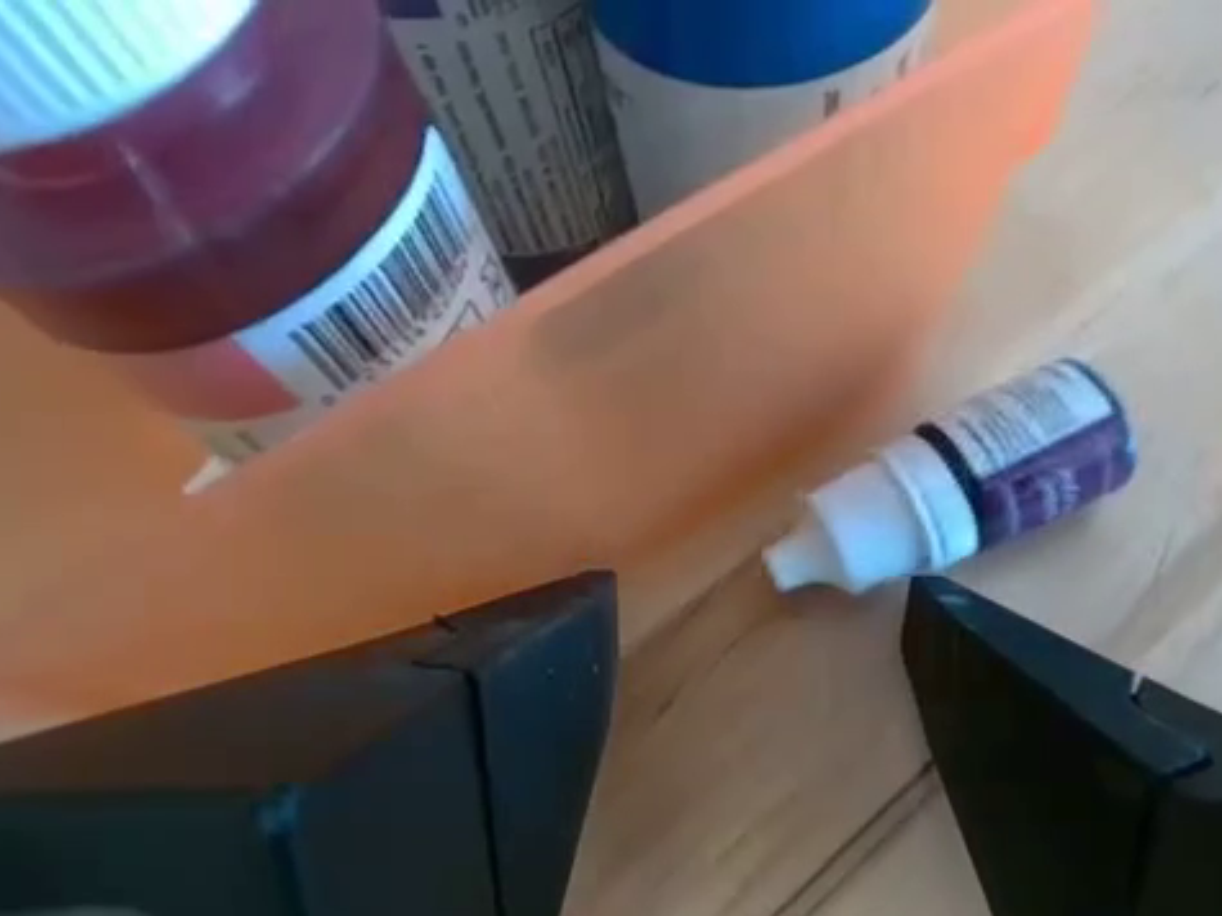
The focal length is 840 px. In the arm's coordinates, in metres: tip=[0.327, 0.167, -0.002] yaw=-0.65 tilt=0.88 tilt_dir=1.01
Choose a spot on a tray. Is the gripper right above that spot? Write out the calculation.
Tray: at (706, 284)
Where the gripper would land: (777, 622)
Gap right in the image ~ -0.005 m
Gap up in the image ~ 0.013 m
Image right, in the arm's axes = (cos(yaw), sin(yaw)) = (cos(-0.65), sin(-0.65)) = (0.796, -0.605)
Image up, in the arm's axes = (-sin(yaw), cos(yaw)) = (0.605, 0.796)
Move = gap right * image right + gap up * image up = -0.005 * (0.796, -0.605) + 0.013 * (0.605, 0.796) = (0.004, 0.013) m
Goal = tip + move = (0.327, 0.167) + (0.004, 0.013) = (0.331, 0.180) m
Length of the move = sqrt(0.004**2 + 0.013**2) = 0.014 m
Lined up (within 0.02 m)? 0.014 < 0.02, so yes
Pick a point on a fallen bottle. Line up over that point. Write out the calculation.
Fallen bottle: at (963, 485)
Where the gripper would land: (777, 622)
Gap right in the image ~ 0.024 m
Gap up in the image ~ 0.010 m
Image right, in the arm's axes = (cos(yaw), sin(yaw)) = (cos(-0.65), sin(-0.65)) = (0.796, -0.605)
Image up, in the arm's axes = (-sin(yaw), cos(yaw)) = (0.605, 0.796)
Move = gap right * image right + gap up * image up = 0.024 * (0.796, -0.605) + 0.010 * (0.605, 0.796) = (0.025, -0.007) m
Goal = tip + move = (0.327, 0.167) + (0.025, -0.007) = (0.352, 0.160) m
Length of the move = sqrt(0.025**2 + (-0.007)**2) = 0.026 m
Lined up before the move (within 0.02 m)? 0.026 >= 0.02, so no
